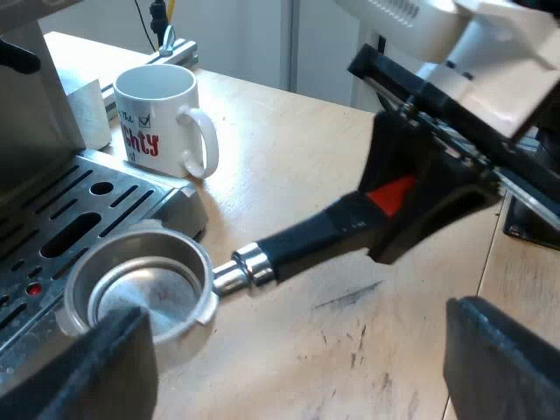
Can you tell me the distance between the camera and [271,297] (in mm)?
442

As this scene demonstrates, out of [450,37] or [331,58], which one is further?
[331,58]

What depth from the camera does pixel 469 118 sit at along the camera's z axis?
0.253 m

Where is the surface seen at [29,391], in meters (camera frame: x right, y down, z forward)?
(-0.040, 0.026, 0.083)

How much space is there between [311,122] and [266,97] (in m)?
0.087

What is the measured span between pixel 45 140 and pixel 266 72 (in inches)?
43.30

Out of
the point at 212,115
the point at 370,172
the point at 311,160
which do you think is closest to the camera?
the point at 370,172

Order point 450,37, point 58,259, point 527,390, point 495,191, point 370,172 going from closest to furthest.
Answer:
point 527,390 < point 450,37 < point 495,191 < point 370,172 < point 58,259

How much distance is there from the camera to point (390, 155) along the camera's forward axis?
0.285m

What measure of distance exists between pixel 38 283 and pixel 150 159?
209 millimetres

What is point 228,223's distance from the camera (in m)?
0.512

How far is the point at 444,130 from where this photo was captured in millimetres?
268

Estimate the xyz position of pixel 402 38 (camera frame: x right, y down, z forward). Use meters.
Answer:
(0.053, -0.084, 0.243)

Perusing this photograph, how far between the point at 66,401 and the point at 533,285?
45.7 cm

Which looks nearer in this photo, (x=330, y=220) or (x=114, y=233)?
(x=330, y=220)

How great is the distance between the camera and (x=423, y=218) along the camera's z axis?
278 millimetres

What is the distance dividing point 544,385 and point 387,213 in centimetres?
20.8

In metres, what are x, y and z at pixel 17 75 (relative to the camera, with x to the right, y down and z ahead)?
(-0.212, -0.116, 0.420)

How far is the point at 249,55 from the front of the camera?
1.482 m

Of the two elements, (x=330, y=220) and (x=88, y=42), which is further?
(x=88, y=42)

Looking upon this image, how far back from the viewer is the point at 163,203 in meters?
0.441

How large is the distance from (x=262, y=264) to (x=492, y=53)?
0.476 feet

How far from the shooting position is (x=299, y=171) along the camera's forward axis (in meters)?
0.585
